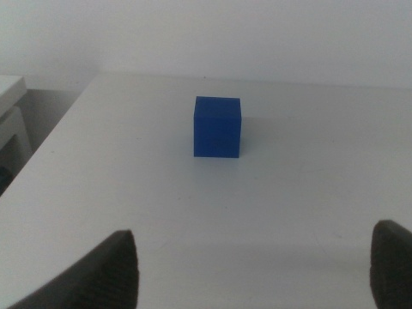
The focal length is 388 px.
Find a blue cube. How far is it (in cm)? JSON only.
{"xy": [218, 127], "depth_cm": 41.4}
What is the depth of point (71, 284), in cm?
8.5
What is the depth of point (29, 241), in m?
0.317
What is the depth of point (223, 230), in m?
0.341
